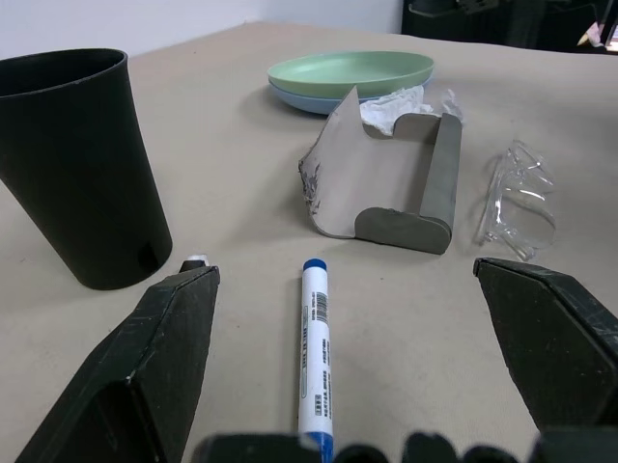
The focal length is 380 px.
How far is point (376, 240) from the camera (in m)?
0.225
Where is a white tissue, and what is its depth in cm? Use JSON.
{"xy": [380, 113], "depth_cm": 34.0}
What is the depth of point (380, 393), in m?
0.158
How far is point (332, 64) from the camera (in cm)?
48.4
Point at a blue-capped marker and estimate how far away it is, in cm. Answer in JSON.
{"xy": [316, 393], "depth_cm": 15.1}
